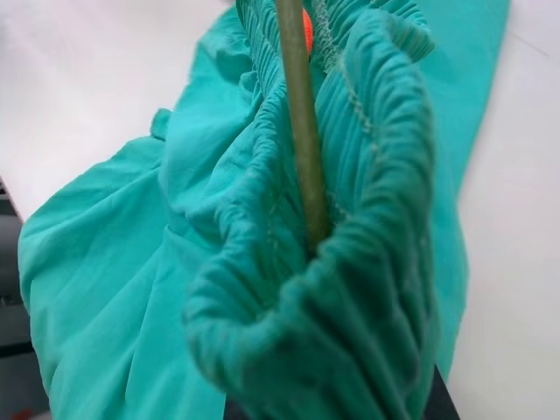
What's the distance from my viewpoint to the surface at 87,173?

19.4 cm

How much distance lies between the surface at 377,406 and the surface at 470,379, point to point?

13.6 cm

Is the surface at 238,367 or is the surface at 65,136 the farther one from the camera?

the surface at 65,136

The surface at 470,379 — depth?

17.0 cm

